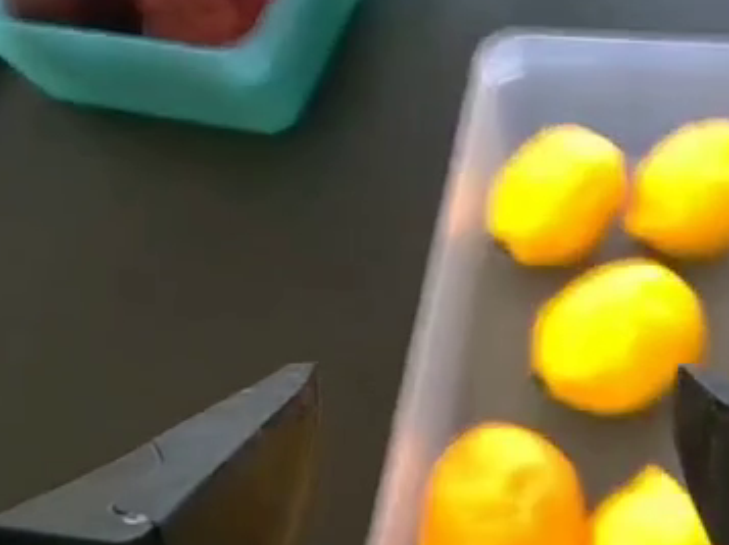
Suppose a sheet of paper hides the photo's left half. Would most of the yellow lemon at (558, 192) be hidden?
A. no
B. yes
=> A
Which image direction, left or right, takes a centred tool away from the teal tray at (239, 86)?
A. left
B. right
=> B
